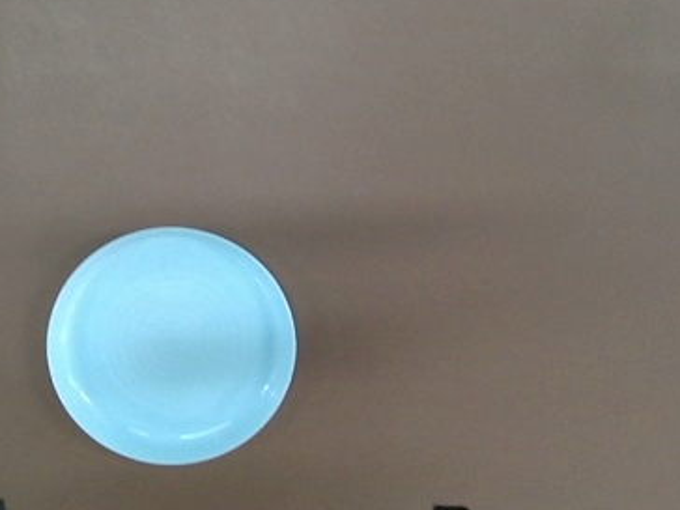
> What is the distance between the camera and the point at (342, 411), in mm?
581
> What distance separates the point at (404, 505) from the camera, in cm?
60.4
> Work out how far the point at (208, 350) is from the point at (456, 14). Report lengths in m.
0.315
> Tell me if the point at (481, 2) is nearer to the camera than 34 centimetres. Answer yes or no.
No
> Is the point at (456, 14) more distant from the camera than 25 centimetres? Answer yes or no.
Yes
